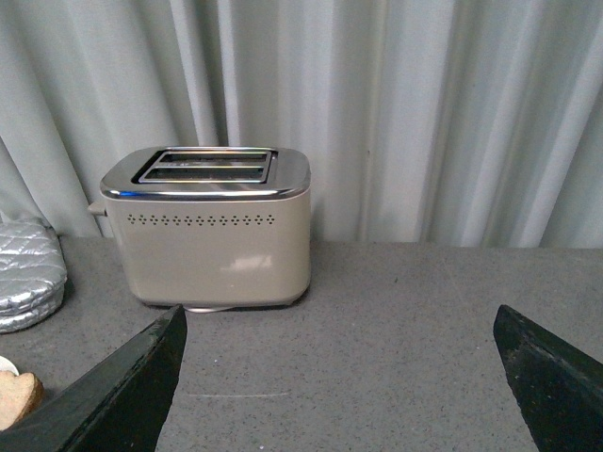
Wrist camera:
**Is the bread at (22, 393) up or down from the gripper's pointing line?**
down

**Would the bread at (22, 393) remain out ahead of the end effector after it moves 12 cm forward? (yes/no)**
yes

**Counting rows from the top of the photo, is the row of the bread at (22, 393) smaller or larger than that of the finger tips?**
larger

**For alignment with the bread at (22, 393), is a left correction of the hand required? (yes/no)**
yes

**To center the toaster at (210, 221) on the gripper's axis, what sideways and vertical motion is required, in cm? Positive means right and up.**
[-11.2, -13.4]

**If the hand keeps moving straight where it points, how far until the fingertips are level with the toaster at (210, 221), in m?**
0.296

